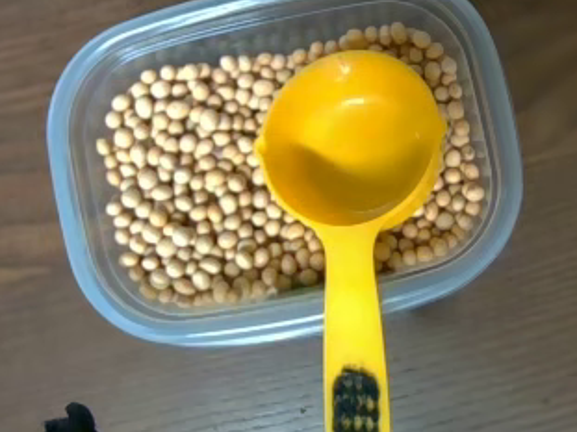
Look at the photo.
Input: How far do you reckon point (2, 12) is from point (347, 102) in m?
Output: 0.193
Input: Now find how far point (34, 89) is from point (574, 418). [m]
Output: 0.297
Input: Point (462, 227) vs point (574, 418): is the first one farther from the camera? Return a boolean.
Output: False
